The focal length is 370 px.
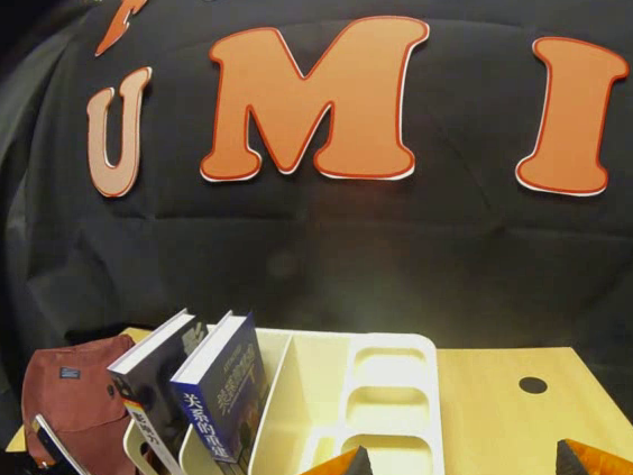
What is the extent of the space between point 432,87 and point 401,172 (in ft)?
0.50

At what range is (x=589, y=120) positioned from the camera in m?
0.41

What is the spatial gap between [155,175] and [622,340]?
3.275ft

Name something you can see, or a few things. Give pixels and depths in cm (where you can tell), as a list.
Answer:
- schoolbag (82, 408)
- bookshelf (390, 408): 33.1 cm

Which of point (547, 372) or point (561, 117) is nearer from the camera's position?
point (561, 117)

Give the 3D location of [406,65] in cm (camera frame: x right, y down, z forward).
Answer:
(10.3, -28.6, 46.0)

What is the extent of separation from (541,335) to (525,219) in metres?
0.28

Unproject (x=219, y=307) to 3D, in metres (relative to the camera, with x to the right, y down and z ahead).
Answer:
(-0.210, 0.151, 0.726)

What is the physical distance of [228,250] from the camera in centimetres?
66.6

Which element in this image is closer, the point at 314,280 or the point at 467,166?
the point at 467,166

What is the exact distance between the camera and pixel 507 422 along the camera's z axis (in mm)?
415

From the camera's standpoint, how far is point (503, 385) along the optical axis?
506 mm

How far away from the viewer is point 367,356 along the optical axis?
41.6 centimetres

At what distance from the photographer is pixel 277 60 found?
505mm

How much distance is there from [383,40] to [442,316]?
53.8cm

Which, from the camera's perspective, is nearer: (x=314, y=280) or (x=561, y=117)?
(x=561, y=117)

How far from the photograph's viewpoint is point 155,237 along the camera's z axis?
710mm

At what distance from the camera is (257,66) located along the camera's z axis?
0.52 metres
